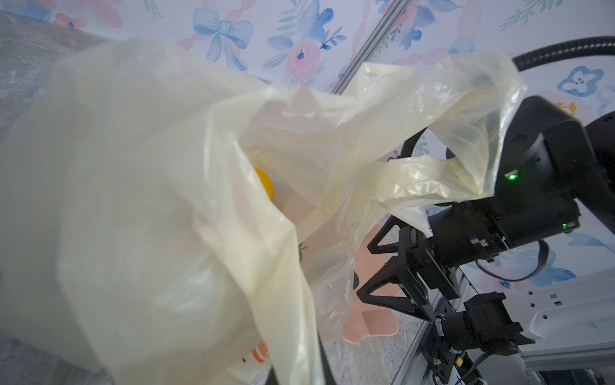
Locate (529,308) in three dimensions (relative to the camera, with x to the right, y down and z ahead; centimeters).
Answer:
(37.7, 17.3, 35.6)

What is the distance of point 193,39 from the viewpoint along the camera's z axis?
49.5cm

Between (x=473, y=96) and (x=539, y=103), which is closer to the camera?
(x=473, y=96)

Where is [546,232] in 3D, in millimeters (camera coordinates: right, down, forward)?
(204, 28, 180)

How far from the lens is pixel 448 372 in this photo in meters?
0.412

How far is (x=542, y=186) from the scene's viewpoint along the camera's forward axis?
6.01 inches

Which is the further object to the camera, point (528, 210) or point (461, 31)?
point (461, 31)

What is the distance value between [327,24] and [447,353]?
842 millimetres

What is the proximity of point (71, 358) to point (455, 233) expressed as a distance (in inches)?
14.51

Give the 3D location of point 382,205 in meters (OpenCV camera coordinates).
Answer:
(0.057, 0.006, 0.154)

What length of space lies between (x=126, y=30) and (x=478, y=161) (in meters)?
0.611

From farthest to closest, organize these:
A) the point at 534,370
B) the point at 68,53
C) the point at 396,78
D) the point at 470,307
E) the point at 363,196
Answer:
the point at 534,370 > the point at 470,307 > the point at 68,53 > the point at 363,196 > the point at 396,78

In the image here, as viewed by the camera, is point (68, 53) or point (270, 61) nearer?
point (68, 53)

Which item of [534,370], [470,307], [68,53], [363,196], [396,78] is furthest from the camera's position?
[534,370]

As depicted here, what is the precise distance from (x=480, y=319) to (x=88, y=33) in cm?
88.0

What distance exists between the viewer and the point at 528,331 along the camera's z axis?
0.351m

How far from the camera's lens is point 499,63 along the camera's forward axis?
11.5 cm

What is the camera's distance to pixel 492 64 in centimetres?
11.6

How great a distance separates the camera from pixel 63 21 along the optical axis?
369 millimetres

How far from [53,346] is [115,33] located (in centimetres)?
49.9

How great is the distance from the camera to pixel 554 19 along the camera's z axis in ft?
1.695

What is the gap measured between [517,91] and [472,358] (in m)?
0.577

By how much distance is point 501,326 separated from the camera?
0.374 m
